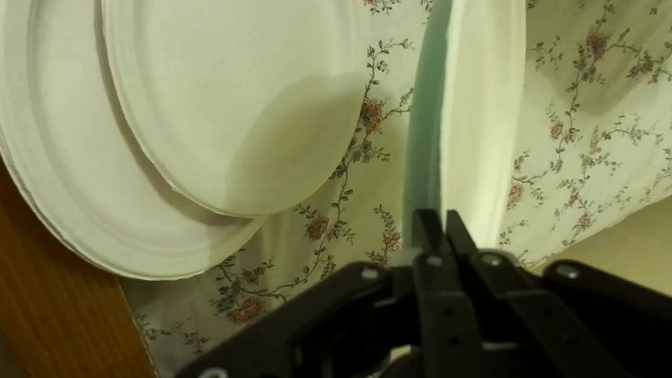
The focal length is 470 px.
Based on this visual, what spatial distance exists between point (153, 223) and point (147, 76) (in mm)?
94

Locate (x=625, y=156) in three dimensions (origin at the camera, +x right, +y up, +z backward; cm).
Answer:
(43.3, 4.8, -67.9)

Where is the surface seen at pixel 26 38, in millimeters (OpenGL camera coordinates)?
(-143, 70, -221)

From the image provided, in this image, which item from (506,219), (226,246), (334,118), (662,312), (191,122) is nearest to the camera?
(662,312)

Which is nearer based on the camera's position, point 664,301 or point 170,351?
point 664,301

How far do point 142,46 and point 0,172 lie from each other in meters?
0.105

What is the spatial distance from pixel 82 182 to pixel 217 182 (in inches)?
3.38

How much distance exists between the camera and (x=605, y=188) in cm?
69.0

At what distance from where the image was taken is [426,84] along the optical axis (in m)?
0.172

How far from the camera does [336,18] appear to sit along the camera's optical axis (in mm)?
415

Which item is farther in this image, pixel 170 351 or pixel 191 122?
pixel 170 351

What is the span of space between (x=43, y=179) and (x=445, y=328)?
23.5cm

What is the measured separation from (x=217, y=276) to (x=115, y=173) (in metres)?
0.188

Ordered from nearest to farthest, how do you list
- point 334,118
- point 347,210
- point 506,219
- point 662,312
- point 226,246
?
1. point 662,312
2. point 226,246
3. point 334,118
4. point 347,210
5. point 506,219

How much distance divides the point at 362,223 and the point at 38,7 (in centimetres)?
34.6

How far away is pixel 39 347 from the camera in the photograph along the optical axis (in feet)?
1.046

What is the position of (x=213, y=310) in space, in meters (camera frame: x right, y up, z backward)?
(-0.119, -0.119, -0.463)

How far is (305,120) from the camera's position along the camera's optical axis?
1.334 ft

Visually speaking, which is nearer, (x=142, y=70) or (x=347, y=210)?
(x=142, y=70)

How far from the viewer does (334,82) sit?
16.77 inches

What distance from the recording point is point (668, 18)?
611mm

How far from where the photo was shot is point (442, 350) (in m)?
0.086

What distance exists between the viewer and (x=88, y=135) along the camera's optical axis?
0.264 meters
